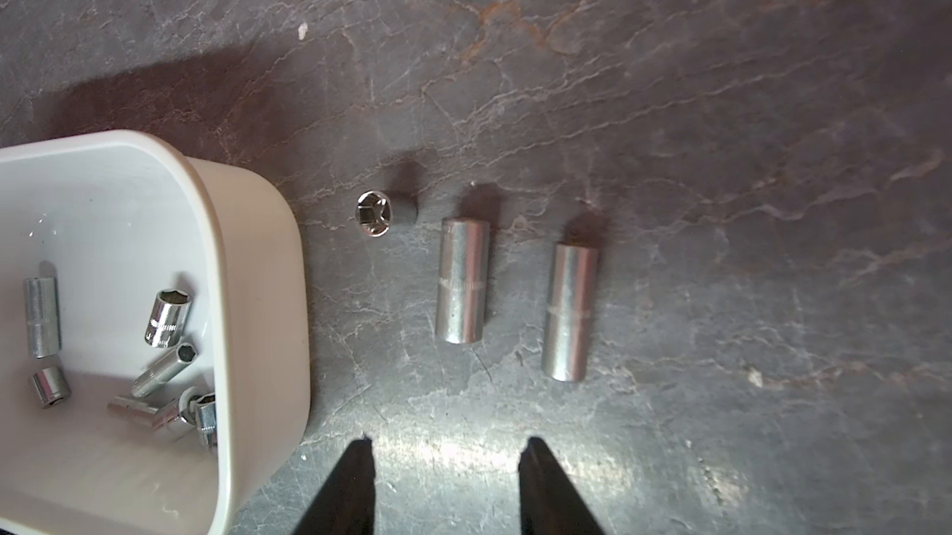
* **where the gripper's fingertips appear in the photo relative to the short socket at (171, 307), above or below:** below
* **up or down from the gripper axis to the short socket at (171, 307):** down
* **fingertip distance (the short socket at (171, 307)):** 19.8 centimetres
